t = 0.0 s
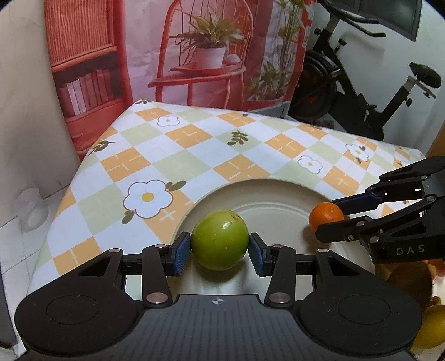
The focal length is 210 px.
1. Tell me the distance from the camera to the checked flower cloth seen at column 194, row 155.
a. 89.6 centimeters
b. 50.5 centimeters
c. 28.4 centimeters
c
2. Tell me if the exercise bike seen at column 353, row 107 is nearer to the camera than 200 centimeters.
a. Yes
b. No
a
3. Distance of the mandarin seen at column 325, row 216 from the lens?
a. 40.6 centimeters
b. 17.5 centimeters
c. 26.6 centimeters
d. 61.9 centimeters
b
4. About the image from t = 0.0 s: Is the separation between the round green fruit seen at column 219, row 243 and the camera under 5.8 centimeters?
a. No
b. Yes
a
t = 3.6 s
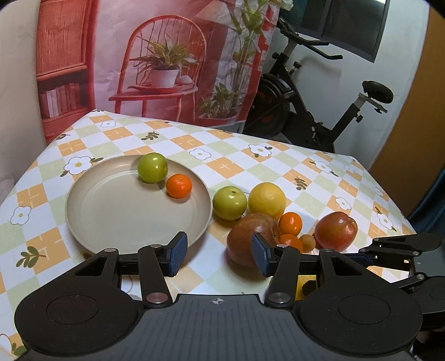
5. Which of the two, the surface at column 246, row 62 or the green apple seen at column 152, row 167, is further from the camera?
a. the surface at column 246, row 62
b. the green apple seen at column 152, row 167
a
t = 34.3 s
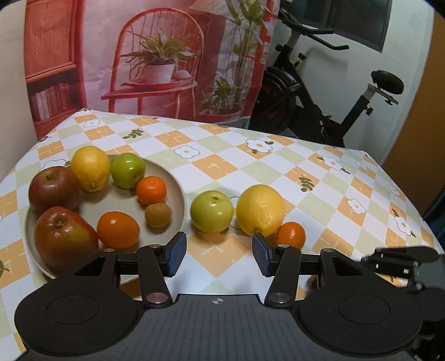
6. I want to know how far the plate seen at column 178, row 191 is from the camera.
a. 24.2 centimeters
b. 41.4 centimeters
a
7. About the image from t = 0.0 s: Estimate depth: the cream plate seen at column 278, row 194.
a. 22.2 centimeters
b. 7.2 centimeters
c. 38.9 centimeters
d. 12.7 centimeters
a
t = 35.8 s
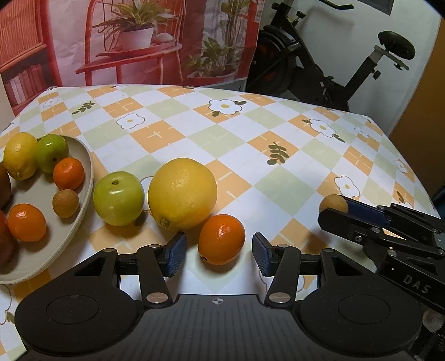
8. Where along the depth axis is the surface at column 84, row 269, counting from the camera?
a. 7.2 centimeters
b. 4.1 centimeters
a
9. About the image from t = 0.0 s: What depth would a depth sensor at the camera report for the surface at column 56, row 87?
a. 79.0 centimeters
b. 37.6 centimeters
b
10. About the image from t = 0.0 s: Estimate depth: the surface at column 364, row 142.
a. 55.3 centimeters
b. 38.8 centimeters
b
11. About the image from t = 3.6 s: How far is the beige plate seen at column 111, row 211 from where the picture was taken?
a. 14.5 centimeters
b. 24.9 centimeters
b
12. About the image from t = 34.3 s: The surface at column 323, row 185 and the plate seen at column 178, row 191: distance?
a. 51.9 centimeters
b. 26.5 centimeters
b
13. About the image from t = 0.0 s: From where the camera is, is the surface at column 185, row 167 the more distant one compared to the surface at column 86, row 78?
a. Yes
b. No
b
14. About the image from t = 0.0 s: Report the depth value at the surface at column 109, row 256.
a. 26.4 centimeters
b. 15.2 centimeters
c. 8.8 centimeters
c
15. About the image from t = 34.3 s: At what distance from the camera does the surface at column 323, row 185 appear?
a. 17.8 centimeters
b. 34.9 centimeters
b
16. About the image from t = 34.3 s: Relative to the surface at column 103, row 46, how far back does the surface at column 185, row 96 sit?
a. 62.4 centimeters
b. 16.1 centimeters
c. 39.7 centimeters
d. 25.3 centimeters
c
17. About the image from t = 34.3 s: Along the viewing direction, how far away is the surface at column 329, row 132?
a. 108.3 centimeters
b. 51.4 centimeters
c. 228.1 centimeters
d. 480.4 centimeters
a
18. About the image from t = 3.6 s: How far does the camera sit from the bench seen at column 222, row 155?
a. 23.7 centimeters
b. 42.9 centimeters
b
